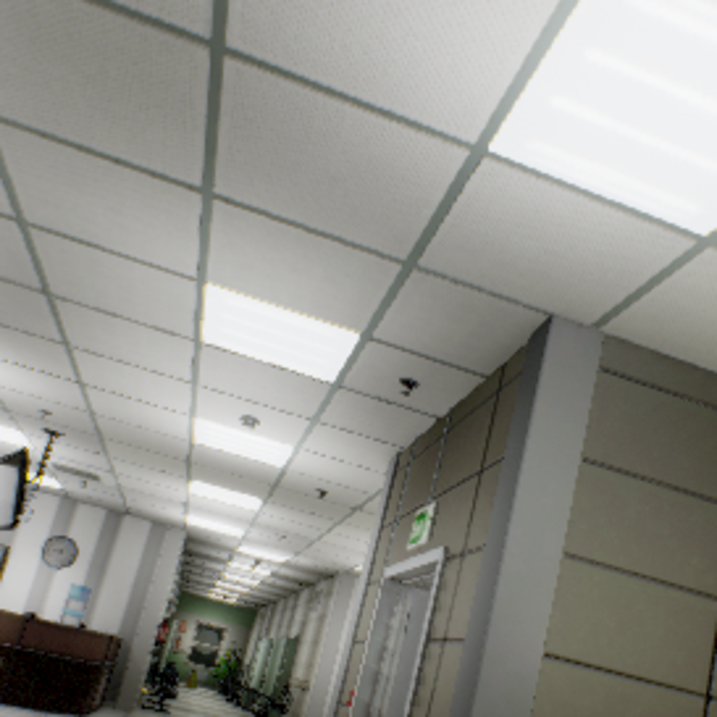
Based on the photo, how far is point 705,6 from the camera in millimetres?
2511

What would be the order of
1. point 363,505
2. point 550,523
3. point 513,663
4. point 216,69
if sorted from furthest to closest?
point 363,505 > point 550,523 > point 513,663 > point 216,69

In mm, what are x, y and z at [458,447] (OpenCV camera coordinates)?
(659, 609, 5416)

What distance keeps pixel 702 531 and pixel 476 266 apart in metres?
1.78

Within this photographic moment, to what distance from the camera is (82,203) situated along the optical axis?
15.1 feet

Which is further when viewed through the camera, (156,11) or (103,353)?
(103,353)

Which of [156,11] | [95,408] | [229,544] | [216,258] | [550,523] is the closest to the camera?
[156,11]

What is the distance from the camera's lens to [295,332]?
542cm

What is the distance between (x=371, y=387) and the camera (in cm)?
597

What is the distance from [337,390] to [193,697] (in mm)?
19411

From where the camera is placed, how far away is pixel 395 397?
604 cm

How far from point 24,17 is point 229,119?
2.54 feet

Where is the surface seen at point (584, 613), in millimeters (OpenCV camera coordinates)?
(1101, 1245, 3866)

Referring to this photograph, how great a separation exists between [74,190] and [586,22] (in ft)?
9.08

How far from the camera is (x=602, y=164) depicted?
3214mm

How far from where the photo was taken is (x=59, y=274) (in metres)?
5.55

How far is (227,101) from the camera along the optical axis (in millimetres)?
3505

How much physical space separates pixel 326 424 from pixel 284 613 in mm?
17048

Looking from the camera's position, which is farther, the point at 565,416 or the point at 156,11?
the point at 565,416

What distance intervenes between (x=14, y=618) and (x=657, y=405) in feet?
32.0

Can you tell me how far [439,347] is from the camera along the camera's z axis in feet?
16.6

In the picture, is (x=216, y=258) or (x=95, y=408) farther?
(x=95, y=408)

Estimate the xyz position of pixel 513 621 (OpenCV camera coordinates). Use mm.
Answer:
(730, 1242, 3753)
